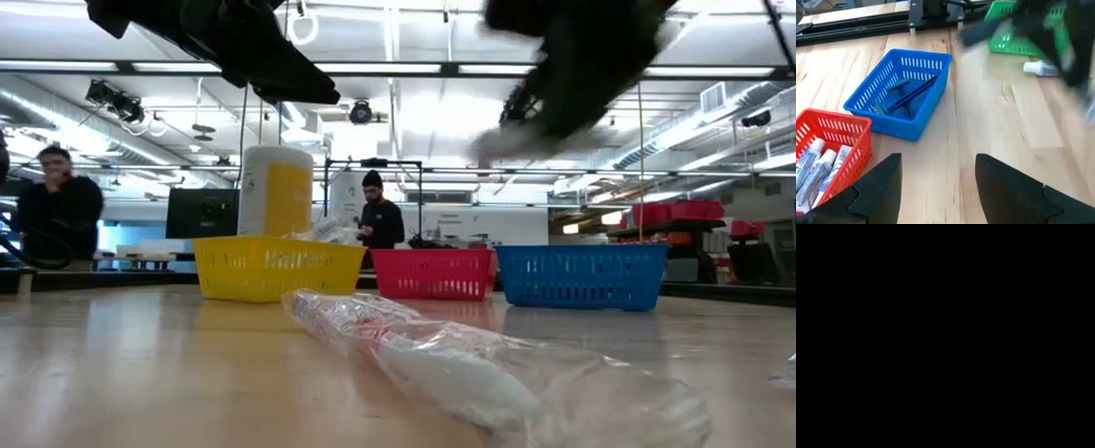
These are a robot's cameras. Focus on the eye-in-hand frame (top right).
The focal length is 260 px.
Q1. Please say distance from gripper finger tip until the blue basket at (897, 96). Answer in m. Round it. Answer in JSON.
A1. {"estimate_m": 0.32}

